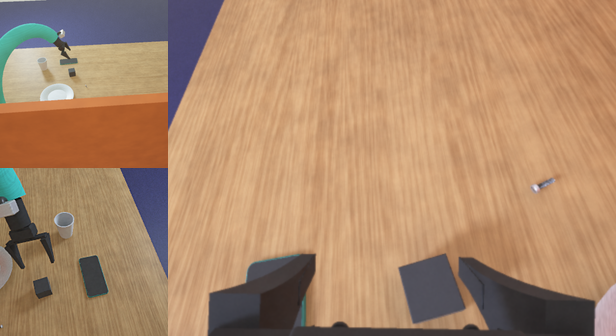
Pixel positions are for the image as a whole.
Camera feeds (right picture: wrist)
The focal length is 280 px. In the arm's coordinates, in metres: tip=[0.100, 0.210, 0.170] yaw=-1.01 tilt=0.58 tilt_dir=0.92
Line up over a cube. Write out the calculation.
Cube: at (430, 289)
Spot straight below the gripper: (411, 289)
Gap right in the picture ~ 0.019 m
Gap up in the picture ~ 0.001 m
Picture right, in the arm's axes = (cos(yaw), sin(yaw)) = (cos(-1.01), sin(-1.01)) = (0.532, -0.847)
Picture up, in the arm's axes = (-sin(yaw), cos(yaw)) = (0.847, 0.532)
Move = gap right * picture right + gap up * picture up = 0.019 * (0.532, -0.847) + 0.001 * (0.847, 0.532) = (0.011, -0.016) m
New position = tip + move = (0.100, 0.210) + (0.011, -0.016) = (0.111, 0.194) m
Length of the move = sqrt(0.011**2 + (-0.016)**2) = 0.019 m
Lined up before the move (within 0.02 m)? 0.019 < 0.02, so yes
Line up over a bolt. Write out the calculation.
Bolt: at (538, 187)
Spot straight below the gripper: (411, 289)
Gap right in the picture ~ 0.152 m
Gap up in the picture ~ 0.112 m
Picture right, in the arm's axes = (cos(yaw), sin(yaw)) = (cos(-1.01), sin(-1.01)) = (0.532, -0.847)
Picture up, in the arm's axes = (-sin(yaw), cos(yaw)) = (0.847, 0.532)
Move = gap right * picture right + gap up * picture up = 0.152 * (0.532, -0.847) + 0.112 * (0.847, 0.532) = (0.176, -0.069) m
New position = tip + move = (0.100, 0.210) + (0.176, -0.069) = (0.276, 0.141) m
Length of the move = sqrt(0.176**2 + (-0.069)**2) = 0.189 m
Lined up before the move (within 0.02 m)? 0.189 >= 0.02, so no
